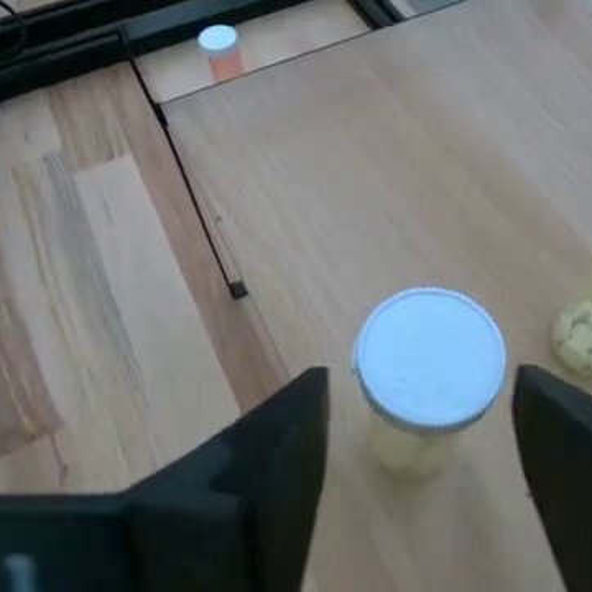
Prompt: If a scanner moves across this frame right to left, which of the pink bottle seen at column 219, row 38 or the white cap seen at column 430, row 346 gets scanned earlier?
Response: The white cap.

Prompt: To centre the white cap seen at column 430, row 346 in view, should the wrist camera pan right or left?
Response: Right.

